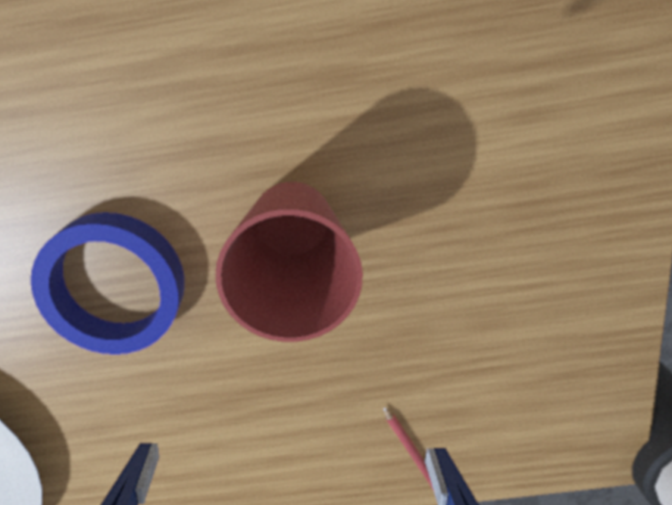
How far away from the viewer does the cup at pixel (288, 267) sit?
Answer: 14.0 inches, roughly.
The pen at pixel (408, 445) — depth?
Answer: Maybe 17.3 inches.
please estimate depth for the surface at (40, 390)
Answer: Approximately 16.1 inches.
Tell me how far it is between the pen at pixel (408, 445) and the surface at (483, 488).
Answer: Around 3.6 inches, point to point.
Is the surface at (219, 489) set back farther from the camera than the surface at (372, 189)? Yes or no?
Answer: Yes
I want the one farther from the camera, the surface at (585, 276) or the surface at (483, 488).
Answer: It's the surface at (483, 488).
How much deeper does the surface at (488, 398) sit in the image than the surface at (250, 33)?
Answer: The surface at (488, 398) is 4.7 inches farther back.
